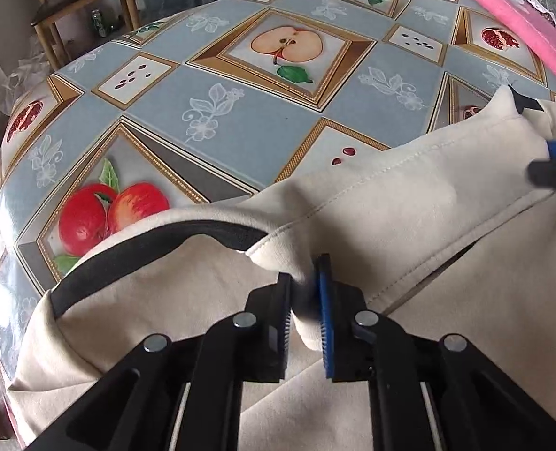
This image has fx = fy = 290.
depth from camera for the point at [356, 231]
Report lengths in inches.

4.9in

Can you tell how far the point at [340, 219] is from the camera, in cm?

12.5cm

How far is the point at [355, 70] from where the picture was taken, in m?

0.211m

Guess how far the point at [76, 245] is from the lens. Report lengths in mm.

148mm

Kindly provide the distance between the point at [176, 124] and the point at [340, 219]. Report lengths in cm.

13.5cm

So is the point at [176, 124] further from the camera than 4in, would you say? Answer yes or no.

Yes

